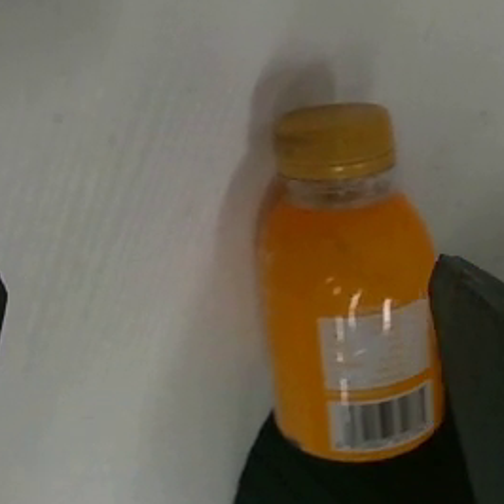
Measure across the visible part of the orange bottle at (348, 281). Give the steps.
Physical size ≈ 12.1 cm
Edge pixels: (334, 104), (364, 461)
Size in pixels = sqrt((364 - 334)^2 + (461 - 104)^2) = 358 px
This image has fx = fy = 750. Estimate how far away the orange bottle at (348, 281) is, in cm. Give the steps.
Distance from the camera = focal length * physical size / size in pixels = 750 * 12.1 / 358 = 25.3 cm
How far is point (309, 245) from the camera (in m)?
0.241
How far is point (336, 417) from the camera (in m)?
0.250
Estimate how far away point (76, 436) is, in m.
0.263
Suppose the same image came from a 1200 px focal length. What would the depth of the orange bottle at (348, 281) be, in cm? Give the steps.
Distance from the camera = focal length * physical size / size in pixels = 1200 * 12.1 / 358 = 40.6 cm
